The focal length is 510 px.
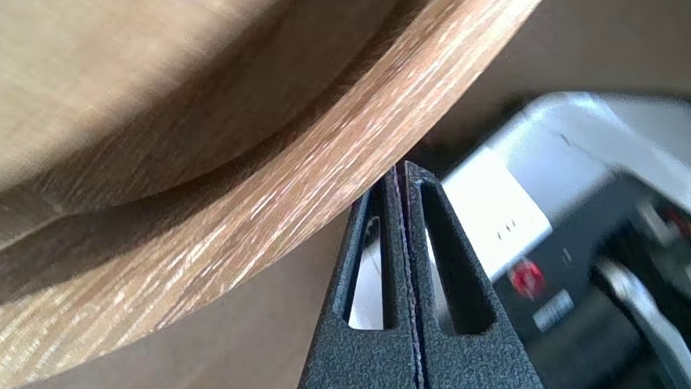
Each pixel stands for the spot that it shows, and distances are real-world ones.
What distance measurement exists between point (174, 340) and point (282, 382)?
16.9cm

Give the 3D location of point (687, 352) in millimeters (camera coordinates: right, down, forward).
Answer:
(364, 168, 527)

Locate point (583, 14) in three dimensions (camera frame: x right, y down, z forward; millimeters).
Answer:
(320, -242, 671)

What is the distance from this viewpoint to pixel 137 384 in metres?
0.75

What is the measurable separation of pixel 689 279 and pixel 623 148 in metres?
0.23

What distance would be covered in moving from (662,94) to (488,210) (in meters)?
0.20

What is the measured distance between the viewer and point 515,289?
1.549 ft

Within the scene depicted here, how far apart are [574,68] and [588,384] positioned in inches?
16.10

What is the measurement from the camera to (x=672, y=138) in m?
0.46

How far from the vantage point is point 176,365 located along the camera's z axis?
0.75m

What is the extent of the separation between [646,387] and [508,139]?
0.33 metres

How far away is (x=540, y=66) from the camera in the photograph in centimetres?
68.3

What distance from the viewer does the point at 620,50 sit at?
68.5 cm

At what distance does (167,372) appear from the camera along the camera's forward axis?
0.75m

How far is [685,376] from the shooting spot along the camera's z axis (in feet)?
1.70

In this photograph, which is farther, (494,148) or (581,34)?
(581,34)

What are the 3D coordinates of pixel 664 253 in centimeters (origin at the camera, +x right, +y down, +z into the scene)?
(37.0, 6.8, 57.7)

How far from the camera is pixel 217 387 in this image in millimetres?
759

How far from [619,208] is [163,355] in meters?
0.63
